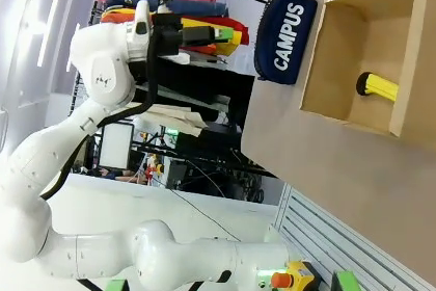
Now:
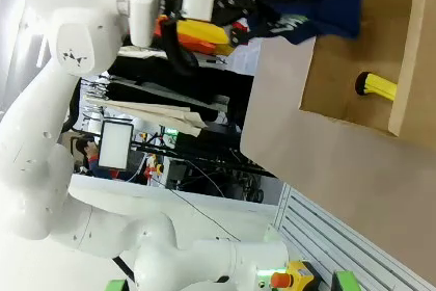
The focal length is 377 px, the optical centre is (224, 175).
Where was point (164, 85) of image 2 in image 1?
[165, 85]
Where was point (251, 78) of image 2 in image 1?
[252, 78]
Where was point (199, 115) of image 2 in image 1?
[200, 115]
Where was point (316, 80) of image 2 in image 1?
[316, 81]
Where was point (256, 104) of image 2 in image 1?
[257, 104]
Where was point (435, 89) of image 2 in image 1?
out of view
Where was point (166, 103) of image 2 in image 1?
[167, 103]
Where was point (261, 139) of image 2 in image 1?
[262, 141]
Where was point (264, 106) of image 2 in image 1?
[264, 106]
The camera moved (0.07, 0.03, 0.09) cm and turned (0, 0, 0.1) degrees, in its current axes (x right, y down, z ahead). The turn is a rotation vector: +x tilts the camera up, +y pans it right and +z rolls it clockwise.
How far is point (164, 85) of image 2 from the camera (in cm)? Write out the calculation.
In image 1: (165, 85)
Lens distortion: small
With the camera's turn undone = (165, 85) rotated by (0, 0, -0.1) degrees = (165, 85)
Disparity in x = 165 - 164 = 1 px, too small to triangulate
Depth by eye: about 197.6 cm
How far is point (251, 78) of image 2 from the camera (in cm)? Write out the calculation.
In image 1: (252, 78)
Lens distortion: small
With the camera's turn undone = (252, 78) rotated by (0, 0, -0.1) degrees = (252, 78)
Disparity in x = 252 - 251 = 1 px, too small to triangulate
Depth by eye: about 210.7 cm
